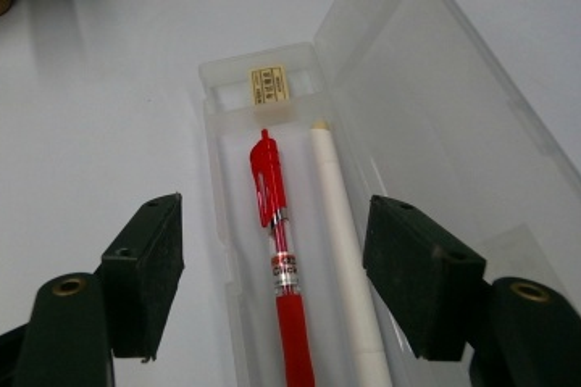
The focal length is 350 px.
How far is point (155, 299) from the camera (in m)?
0.076
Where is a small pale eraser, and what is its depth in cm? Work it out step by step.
Location: (267, 76)
Opposite edges: (252, 87), (285, 81)
Size in the image = √((285 - 252)² + (87 - 81)²) = 34 px
Physical size ≈ 2.0 cm
Depth = focal length × physical size / size in the image = 350 × 2.0 / 34 = 20.6 cm
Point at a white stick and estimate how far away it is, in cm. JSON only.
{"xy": [367, 349], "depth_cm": 14.0}
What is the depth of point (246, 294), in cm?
16.8
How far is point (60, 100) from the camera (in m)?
0.248
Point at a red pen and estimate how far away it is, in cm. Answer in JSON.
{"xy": [265, 163], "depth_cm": 18.8}
